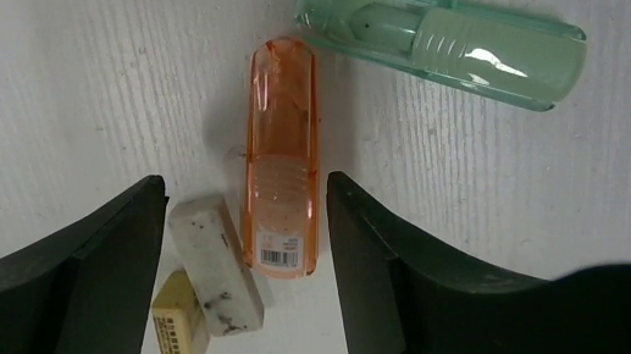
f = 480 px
- If this photo were rotated a full 360 degrees, would the green tube end up to the right or left of the small white speckled block seen at (206, 241)?
- right
- Suppose the small white speckled block seen at (206, 241) is rotated so it points at the green tube. Does it then point left or right in the camera's view?
- right
- To crop the small white speckled block seen at (206, 241) out of the photo while keeping the green tube, which edge should you trim from: bottom or top?
- bottom
